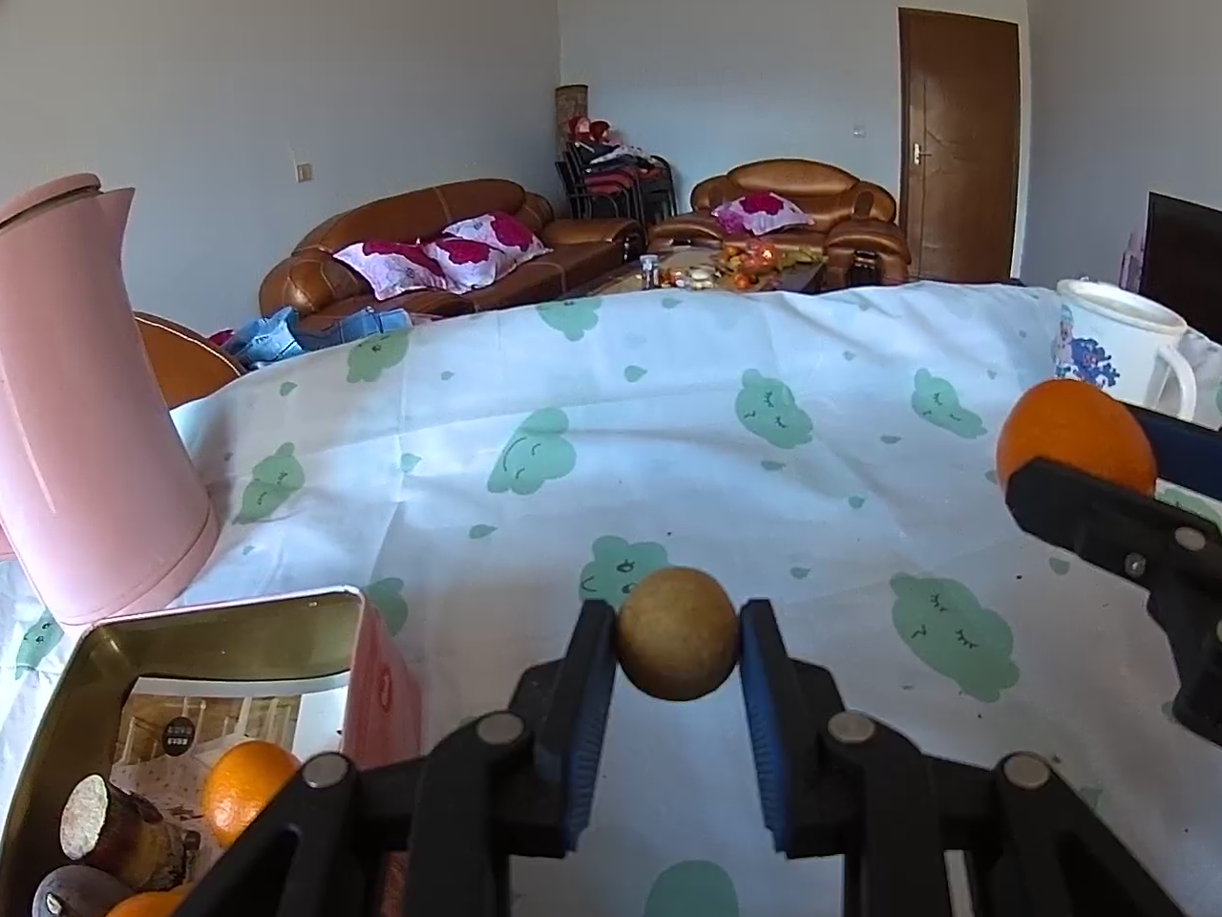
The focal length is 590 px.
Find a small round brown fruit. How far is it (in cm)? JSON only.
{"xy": [679, 644], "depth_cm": 10.4}
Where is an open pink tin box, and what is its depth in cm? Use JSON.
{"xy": [216, 625], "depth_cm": 15.8}
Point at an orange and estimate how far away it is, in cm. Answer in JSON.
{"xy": [1075, 434], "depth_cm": 11.5}
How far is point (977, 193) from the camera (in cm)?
339.2
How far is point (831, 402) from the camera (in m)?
0.363
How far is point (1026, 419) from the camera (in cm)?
12.5
